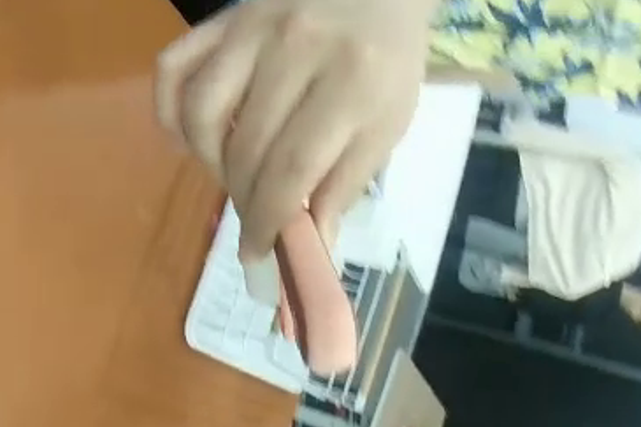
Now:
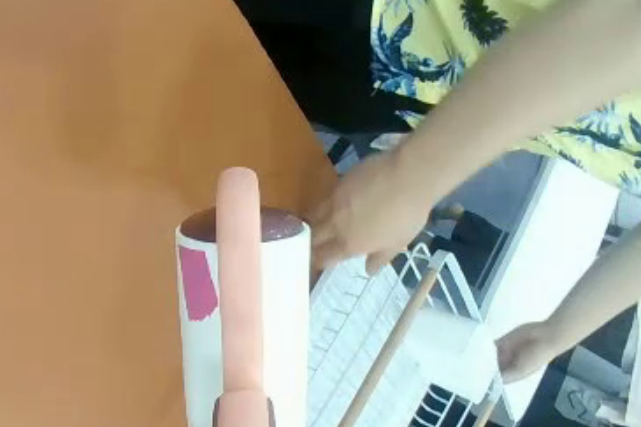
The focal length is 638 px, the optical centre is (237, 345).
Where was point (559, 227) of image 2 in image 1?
[435, 108]
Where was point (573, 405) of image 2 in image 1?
[476, 276]
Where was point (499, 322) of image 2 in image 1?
[394, 201]
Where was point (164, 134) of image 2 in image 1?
[91, 72]
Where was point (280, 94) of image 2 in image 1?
[178, 24]
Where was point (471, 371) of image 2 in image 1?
[379, 243]
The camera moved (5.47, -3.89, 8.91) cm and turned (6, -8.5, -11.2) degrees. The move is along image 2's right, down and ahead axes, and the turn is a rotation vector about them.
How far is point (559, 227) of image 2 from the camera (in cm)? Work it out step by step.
Match in image 1: (435, 108)
Lens distortion: too large to triangulate
Depth ≈ 130.9 cm
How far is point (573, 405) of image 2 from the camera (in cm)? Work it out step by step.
Match in image 1: (476, 276)
Lens distortion: too large to triangulate
Depth ≈ 263.2 cm
